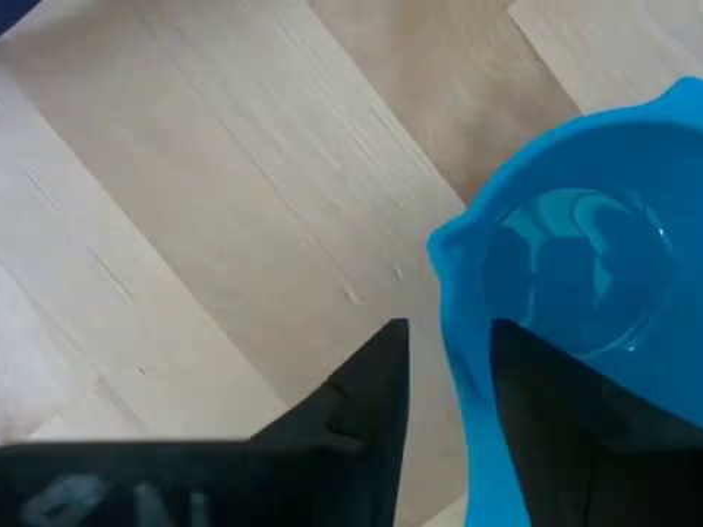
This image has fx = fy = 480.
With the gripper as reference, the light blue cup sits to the right.
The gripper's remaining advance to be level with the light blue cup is 4.5 cm.
